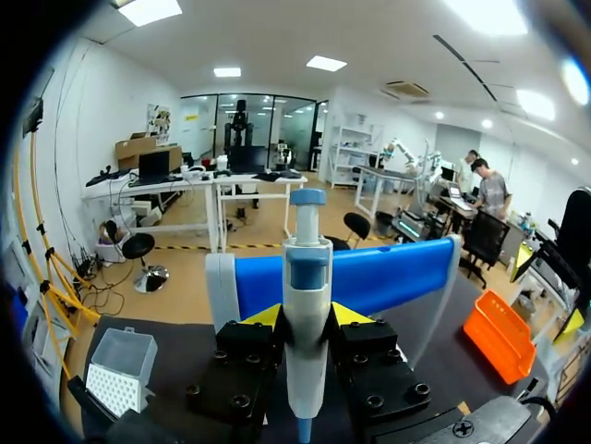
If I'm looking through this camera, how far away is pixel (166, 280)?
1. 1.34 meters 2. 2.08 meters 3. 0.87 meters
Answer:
1. 1.34 meters
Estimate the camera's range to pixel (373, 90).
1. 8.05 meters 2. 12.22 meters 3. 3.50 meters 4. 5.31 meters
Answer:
3. 3.50 meters
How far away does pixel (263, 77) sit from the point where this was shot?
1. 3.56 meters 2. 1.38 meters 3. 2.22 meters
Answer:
1. 3.56 meters
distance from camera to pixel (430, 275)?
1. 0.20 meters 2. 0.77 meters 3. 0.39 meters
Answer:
1. 0.20 meters
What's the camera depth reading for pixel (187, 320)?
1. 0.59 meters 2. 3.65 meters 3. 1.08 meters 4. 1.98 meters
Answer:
3. 1.08 meters
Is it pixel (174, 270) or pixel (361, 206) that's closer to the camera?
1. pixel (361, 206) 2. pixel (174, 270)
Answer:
2. pixel (174, 270)
